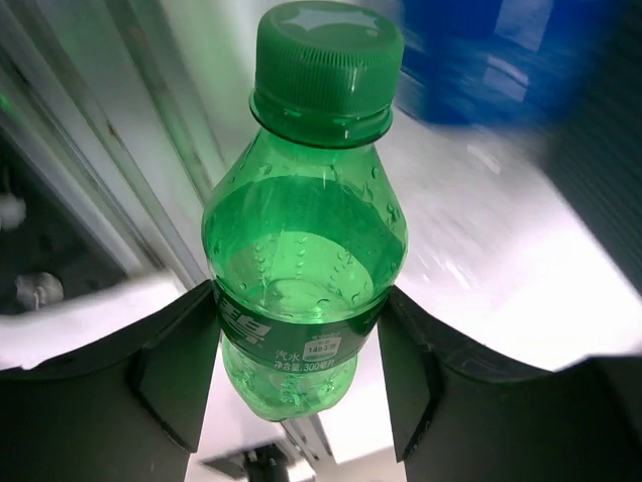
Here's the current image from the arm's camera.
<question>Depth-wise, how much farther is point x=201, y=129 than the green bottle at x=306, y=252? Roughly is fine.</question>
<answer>8 centimeters.</answer>
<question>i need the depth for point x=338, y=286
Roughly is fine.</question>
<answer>10 centimeters.</answer>
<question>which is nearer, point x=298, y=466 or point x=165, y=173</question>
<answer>Point x=165, y=173.</answer>
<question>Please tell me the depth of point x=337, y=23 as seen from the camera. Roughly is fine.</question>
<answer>8 centimeters.</answer>
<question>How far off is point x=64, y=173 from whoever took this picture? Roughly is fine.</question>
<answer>17 centimeters.</answer>
